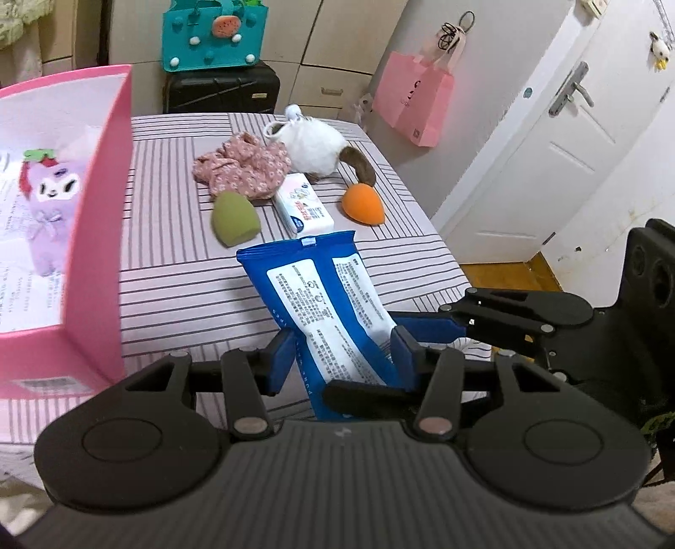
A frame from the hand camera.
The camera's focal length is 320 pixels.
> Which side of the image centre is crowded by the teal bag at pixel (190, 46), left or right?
left
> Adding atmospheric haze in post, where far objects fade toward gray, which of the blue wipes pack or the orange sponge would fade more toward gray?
the orange sponge
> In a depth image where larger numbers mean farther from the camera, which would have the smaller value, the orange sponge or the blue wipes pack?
the blue wipes pack
